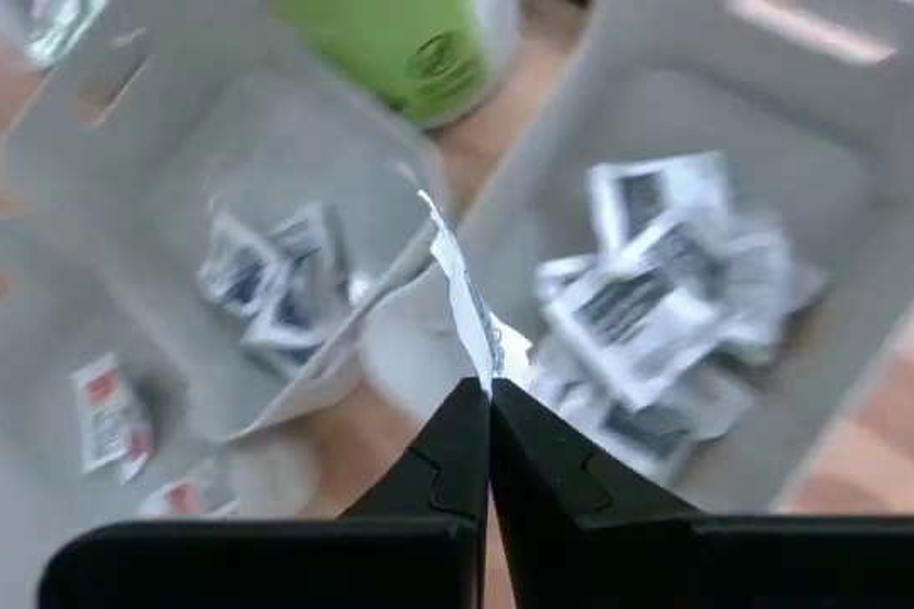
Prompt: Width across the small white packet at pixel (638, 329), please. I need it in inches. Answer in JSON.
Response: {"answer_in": 2.1}

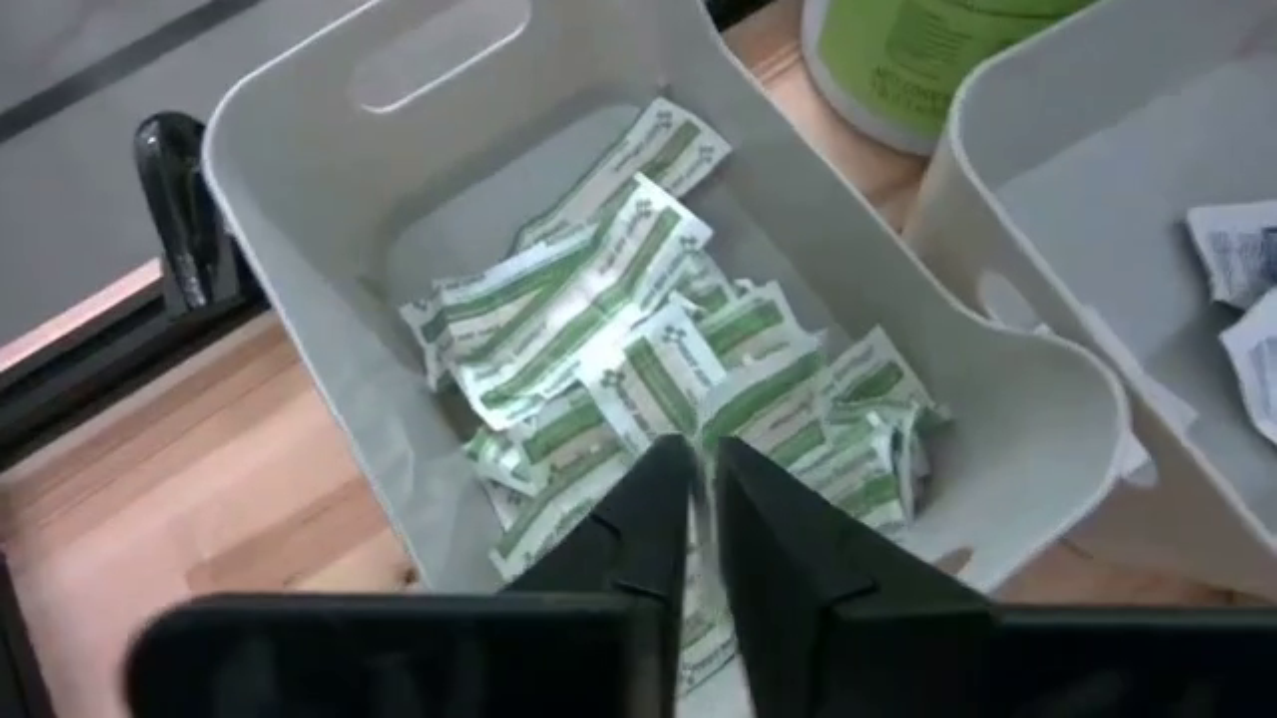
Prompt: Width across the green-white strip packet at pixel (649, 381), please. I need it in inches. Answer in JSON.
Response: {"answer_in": 1.3}

